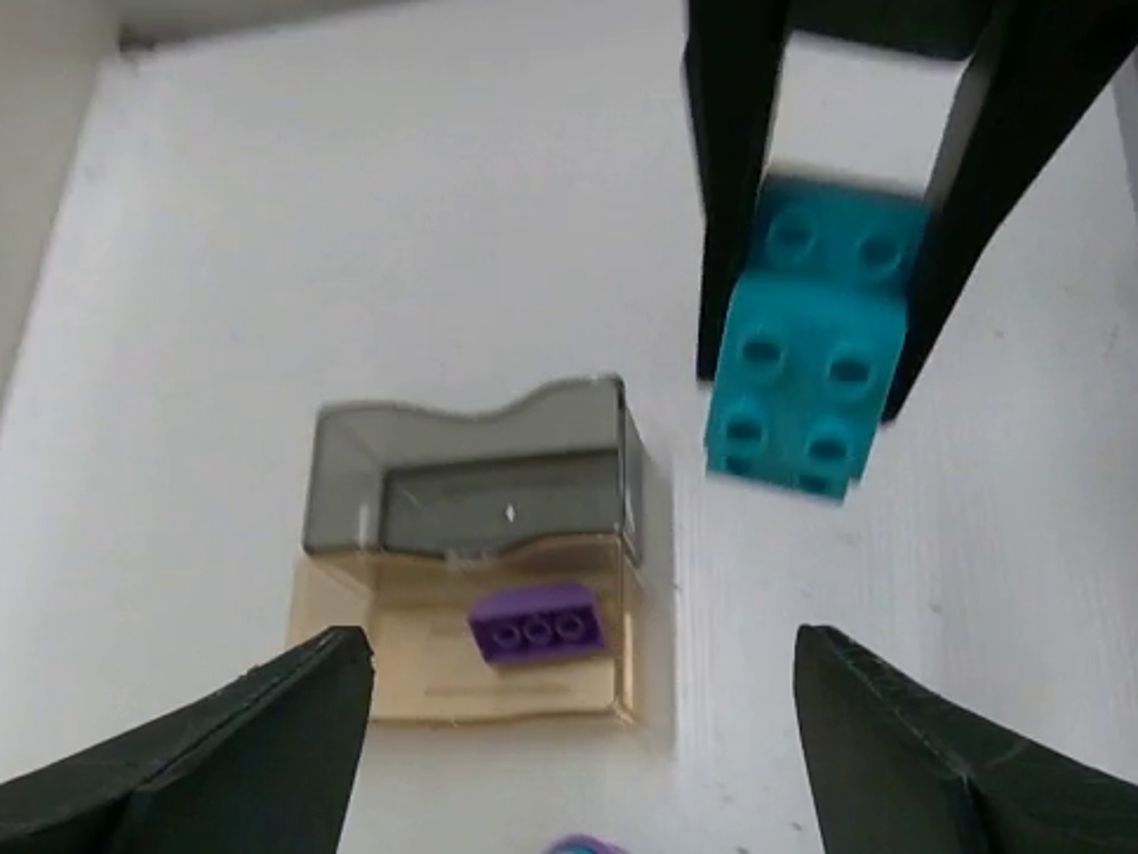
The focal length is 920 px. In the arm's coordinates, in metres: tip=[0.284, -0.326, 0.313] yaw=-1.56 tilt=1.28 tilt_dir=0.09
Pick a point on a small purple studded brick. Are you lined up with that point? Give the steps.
Small purple studded brick: pixel (527, 624)
Going straight down, the gripper lands at: (764, 818)
Error right in the image: about -0.104 m
Error up in the image: about 0.090 m
Image right, in the arm's axes = (cos(yaw), sin(yaw)) = (cos(-1.56), sin(-1.56)) = (0.011, -1.000)
Image up, in the arm's axes = (-sin(yaw), cos(yaw)) = (1.000, 0.011)
Move = error right * image right + error up * image up = -0.104 * (0.011, -1.000) + 0.090 * (1.000, 0.011) = (0.089, 0.105) m
New position = tip + move = (0.284, -0.326) + (0.089, 0.105) = (0.373, -0.221) m
Length of the move = sqrt(0.089^2 + 0.105^2) = 0.138 m
Lined up (within 0.02 m)? 0.138 >= 0.02, so no
